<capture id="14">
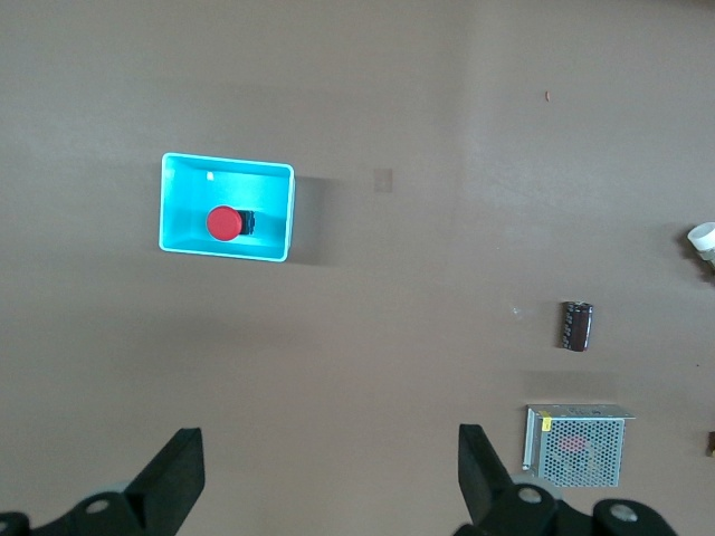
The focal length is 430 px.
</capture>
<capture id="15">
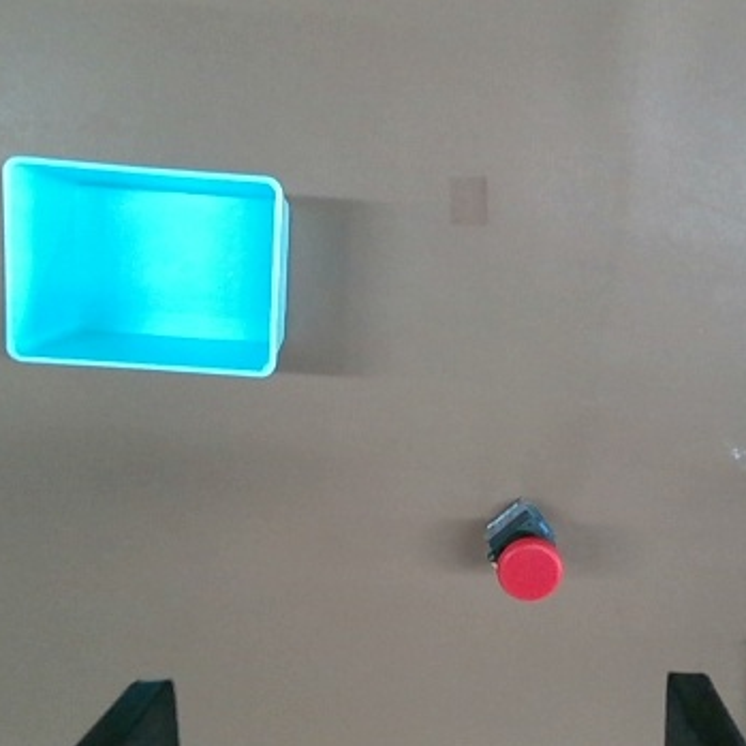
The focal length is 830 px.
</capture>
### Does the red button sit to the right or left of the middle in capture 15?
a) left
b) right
b) right

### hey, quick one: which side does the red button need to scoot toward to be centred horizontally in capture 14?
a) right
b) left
a) right

